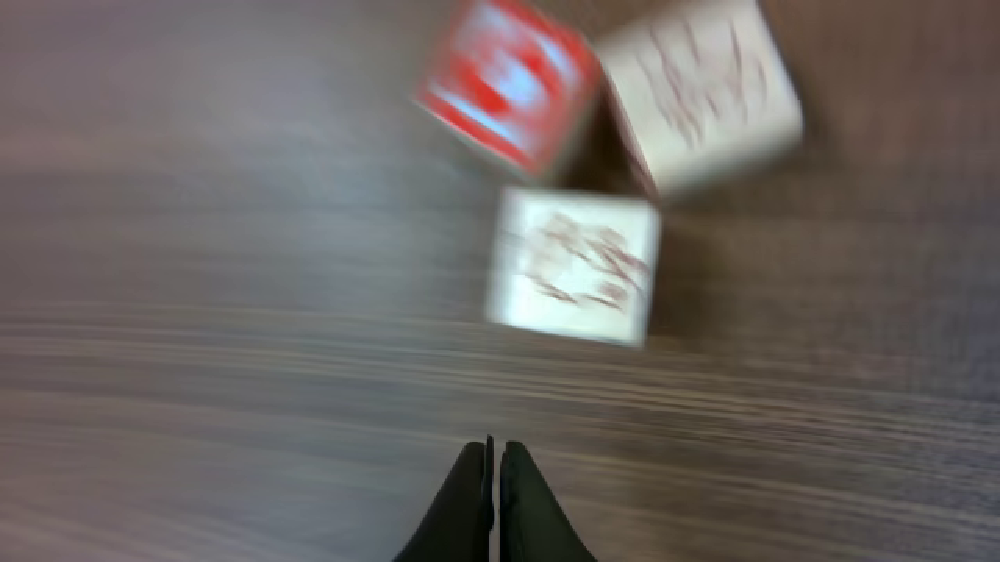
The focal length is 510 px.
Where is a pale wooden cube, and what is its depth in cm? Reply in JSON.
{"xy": [578, 239], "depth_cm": 11.2}
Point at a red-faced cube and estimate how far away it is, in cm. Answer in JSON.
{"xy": [511, 83], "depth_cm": 11.6}
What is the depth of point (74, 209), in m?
0.20
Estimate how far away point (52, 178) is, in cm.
20.1
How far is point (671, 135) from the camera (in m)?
0.11
